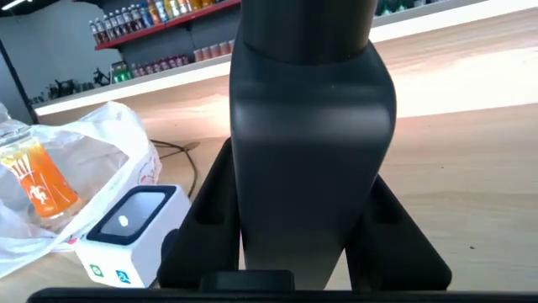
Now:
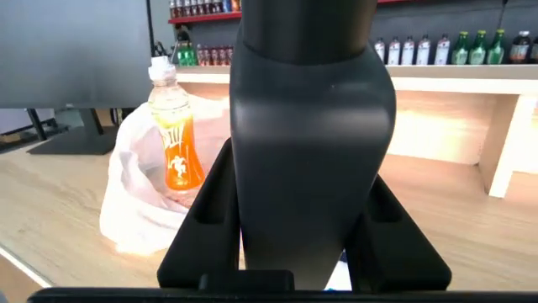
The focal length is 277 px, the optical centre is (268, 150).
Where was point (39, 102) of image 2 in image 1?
out of view
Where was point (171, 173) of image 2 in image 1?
[35, 201]
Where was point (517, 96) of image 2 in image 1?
hidden
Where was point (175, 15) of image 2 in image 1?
[100, 40]
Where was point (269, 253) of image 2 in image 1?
on the gripper
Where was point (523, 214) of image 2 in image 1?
hidden
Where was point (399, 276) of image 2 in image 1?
on the gripper
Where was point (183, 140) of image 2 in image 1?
[34, 170]
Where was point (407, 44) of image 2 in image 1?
hidden
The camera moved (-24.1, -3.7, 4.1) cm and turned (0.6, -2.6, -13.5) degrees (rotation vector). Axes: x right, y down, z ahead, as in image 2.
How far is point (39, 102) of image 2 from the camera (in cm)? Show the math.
Same point in image 1: out of view, so can't triangulate
Depth by eye ≈ 74.0 cm
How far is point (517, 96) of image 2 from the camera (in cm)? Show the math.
Same point in image 1: hidden, so can't triangulate
Depth by eye ≈ 37.1 cm
